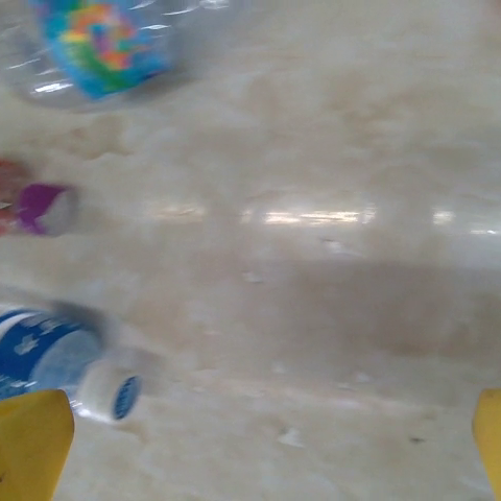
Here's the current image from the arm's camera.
Sorting the image centre and the blue-labelled bottle near x=25, y=353 by x descending, which comes first, the object or the centre?
the centre
If the multicoloured-label bottle near x=109, y=42 is struck on the side facing away from the blue-labelled bottle near x=25, y=353, which way does it get knocked from the camera's view, left or right?
left
A stop to keep the multicoloured-label bottle near x=109, y=42 from being shoved away by the gripper should go on which side of the multicoloured-label bottle near x=109, y=42, left or right, in the camera's view?
left
